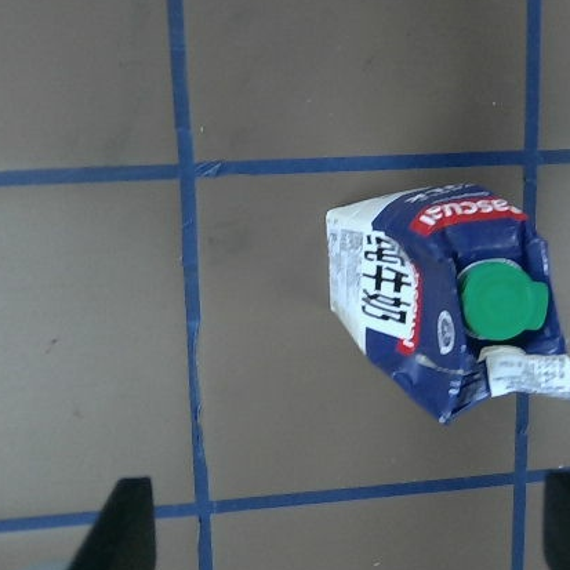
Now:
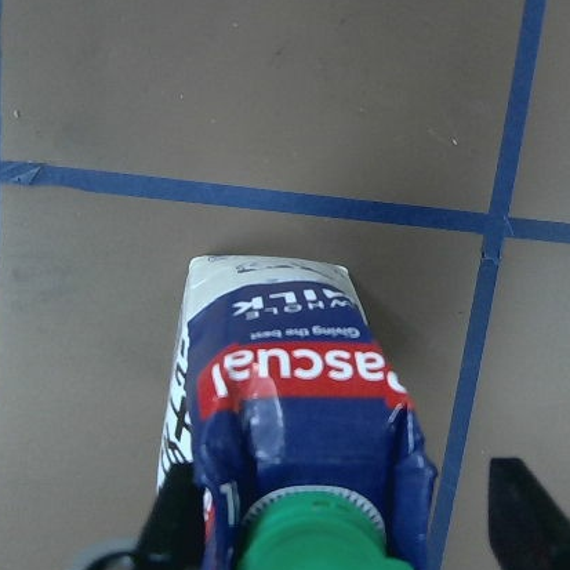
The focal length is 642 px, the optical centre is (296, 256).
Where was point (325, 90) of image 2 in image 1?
[402, 82]
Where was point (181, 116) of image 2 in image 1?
[310, 114]
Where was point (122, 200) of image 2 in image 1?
[276, 178]
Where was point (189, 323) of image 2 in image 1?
[374, 221]
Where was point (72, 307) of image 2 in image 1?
[251, 257]
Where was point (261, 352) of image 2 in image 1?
[444, 205]
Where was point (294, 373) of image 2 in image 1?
[464, 212]
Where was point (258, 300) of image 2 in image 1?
[420, 194]
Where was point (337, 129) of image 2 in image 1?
[414, 107]
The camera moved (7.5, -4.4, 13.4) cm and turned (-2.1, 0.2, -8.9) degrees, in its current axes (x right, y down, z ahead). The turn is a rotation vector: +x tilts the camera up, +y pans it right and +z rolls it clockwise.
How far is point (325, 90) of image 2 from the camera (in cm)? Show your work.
Match in image 1: (402, 82)
Lens distortion: small
Without the rotation = (402, 82) rotated by (2.1, -0.2, 8.9) degrees = (428, 75)
Disparity in x = 428 - 325 = 103 px
Pixels from centre = 428 - 296 = 132 px
Depth = (focal length · move right - pixels from centre · move ahead) / disparity = (642 · 7.5 - 132 · 13.4) / 103 = (4815 - 1768.8) / 103 = 3046.2 / 103 = 29.6 cm
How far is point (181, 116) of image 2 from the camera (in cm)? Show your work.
Match in image 1: (310, 114)
Lens distortion: small
Without the rotation = (310, 114) rotated by (2.1, -0.2, 8.9) degrees = (332, 93)
Disparity in x = 332 - 181 = 151 px
Pixels from centre = 332 - 296 = 36 px
Depth = (focal length · move right - pixels from centre · move ahead) / disparity = (642 · 7.5 - 36 · 13.4) / 151 = (4815 - 482.4) / 151 = 4332.6 / 151 = 28.7 cm
